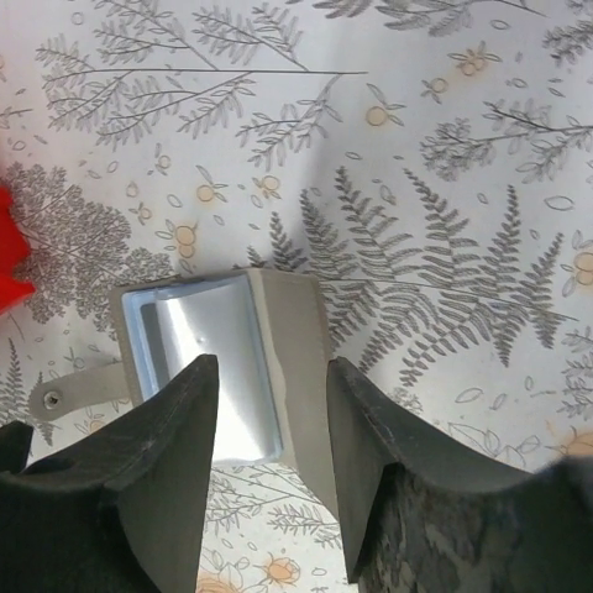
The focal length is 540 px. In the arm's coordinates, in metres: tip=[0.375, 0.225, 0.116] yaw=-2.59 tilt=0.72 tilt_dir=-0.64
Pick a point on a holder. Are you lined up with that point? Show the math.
Holder: at (295, 334)
Going straight down, the gripper lands at: (347, 294)
Offset right in the image ≈ -0.025 m
Offset up in the image ≈ -0.021 m
Image right, in the arm's axes = (cos(yaw), sin(yaw)) = (cos(-2.59), sin(-2.59)) = (-0.852, -0.524)
Image up, in the arm's axes = (-sin(yaw), cos(yaw)) = (0.524, -0.852)
Move = offset right × image right + offset up × image up = -0.025 × (-0.852, -0.524) + (-0.021) × (0.524, -0.852) = (0.010, 0.031) m
Target = tip + move = (0.375, 0.225) + (0.010, 0.031) = (0.385, 0.256) m
Distance to move = √(0.010² + 0.031²) = 0.033 m
Lined up (within 0.02 m)? 0.033 ≥ 0.02, so no
